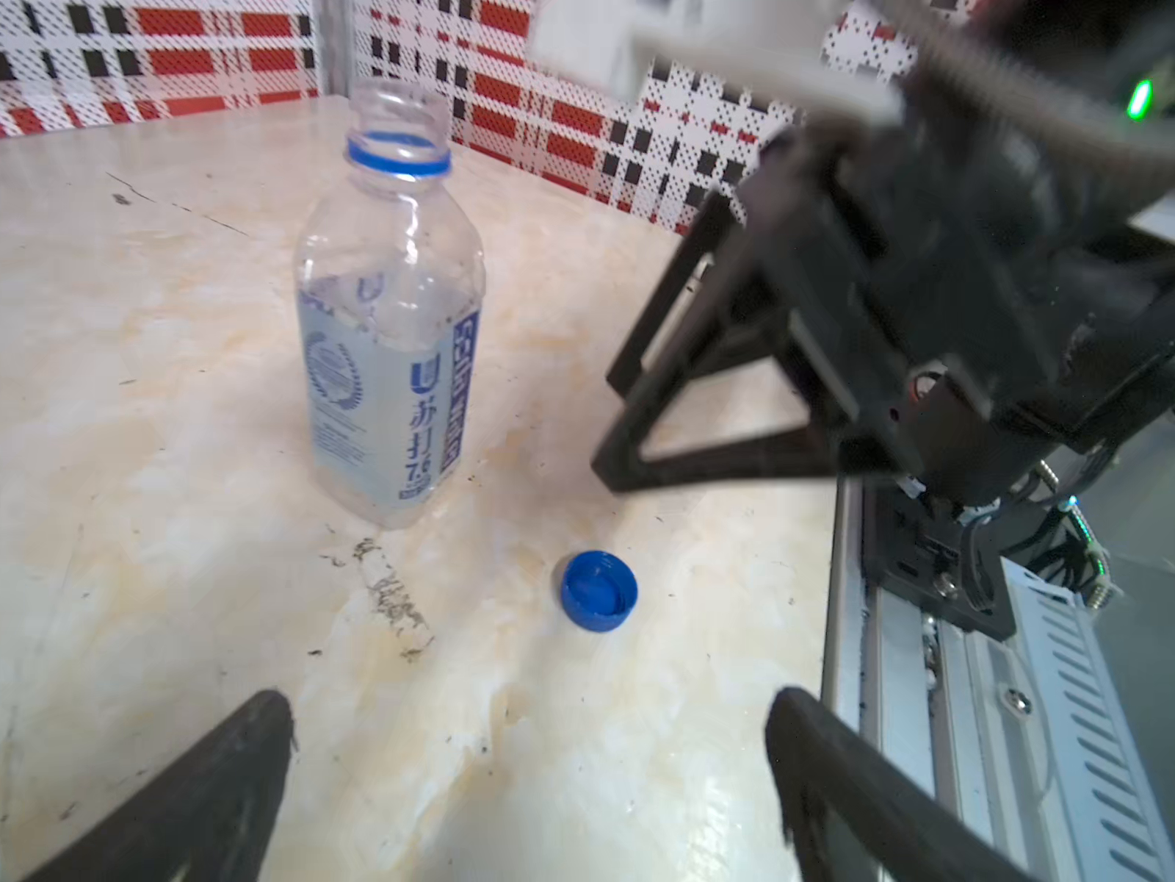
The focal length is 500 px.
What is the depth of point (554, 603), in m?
0.216
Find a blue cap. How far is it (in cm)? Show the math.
Pixel: (599, 583)
Edges: (576, 623), (618, 559)
Span in pixels = sqrt((618 - 576)^2 + (623 - 559)^2) = 77 px
Physical span ≈ 3.4 cm
Distance from the camera = focal length * physical span / span in pixels = 500 * 3.4 / 77 = 22.1 cm
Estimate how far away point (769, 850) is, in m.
0.167
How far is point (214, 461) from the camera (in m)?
0.237
